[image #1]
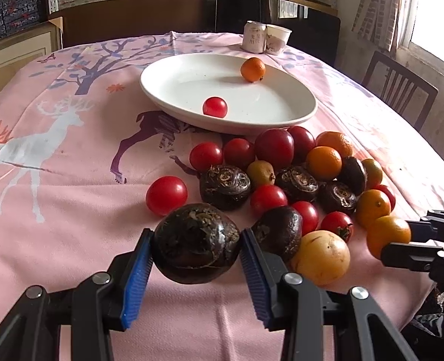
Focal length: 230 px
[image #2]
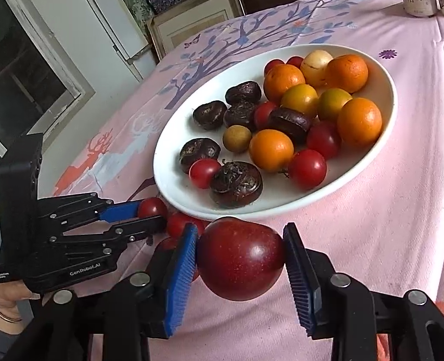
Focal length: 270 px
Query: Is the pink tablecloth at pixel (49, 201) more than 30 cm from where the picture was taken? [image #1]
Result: No.
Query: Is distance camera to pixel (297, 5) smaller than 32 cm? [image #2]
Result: No.
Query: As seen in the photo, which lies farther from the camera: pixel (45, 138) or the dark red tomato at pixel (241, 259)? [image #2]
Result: Pixel (45, 138).
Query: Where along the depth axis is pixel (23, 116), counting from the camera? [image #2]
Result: 126.4 cm.
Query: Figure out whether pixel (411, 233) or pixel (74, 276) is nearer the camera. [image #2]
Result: Pixel (411, 233).
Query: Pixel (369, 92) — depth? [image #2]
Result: 21.4 cm.
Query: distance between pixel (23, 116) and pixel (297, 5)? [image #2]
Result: 160.3 cm.
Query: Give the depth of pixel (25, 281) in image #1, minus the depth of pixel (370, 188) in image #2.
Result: -7.0 cm.
